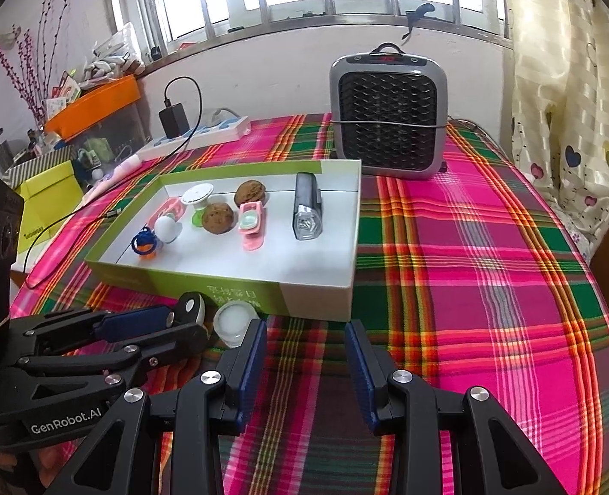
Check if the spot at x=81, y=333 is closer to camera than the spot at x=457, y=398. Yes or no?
No
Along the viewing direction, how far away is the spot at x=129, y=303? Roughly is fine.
Approx. 186 mm
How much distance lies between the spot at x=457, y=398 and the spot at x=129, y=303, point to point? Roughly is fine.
Approx. 234 mm
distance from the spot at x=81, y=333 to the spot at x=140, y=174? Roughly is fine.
Approx. 395 mm
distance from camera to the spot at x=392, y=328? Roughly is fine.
Approx. 146 mm
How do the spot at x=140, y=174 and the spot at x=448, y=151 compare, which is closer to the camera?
The spot at x=448, y=151
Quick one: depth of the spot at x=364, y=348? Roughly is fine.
Approx. 94 mm
